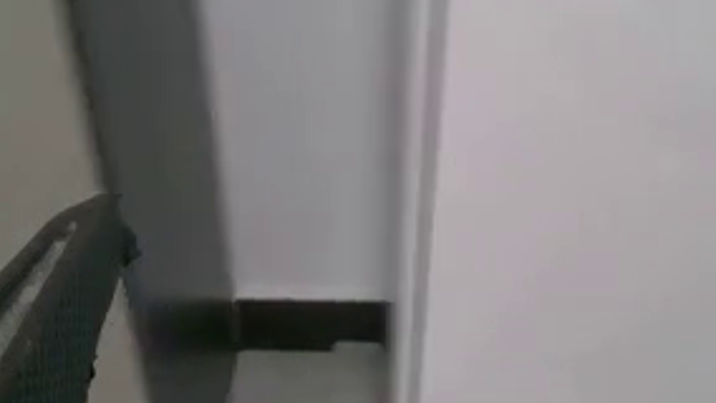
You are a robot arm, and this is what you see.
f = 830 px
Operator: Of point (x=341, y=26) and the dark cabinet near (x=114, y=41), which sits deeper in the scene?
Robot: Point (x=341, y=26)
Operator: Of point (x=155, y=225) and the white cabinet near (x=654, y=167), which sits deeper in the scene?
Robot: Point (x=155, y=225)
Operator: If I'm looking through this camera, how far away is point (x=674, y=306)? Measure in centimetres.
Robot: Around 46.1 cm
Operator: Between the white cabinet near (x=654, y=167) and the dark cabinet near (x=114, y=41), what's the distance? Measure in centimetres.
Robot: Around 27.7 cm
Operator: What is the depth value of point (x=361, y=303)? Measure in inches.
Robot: Around 29.3 in
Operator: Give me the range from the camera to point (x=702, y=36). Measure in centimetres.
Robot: Around 37.1 cm
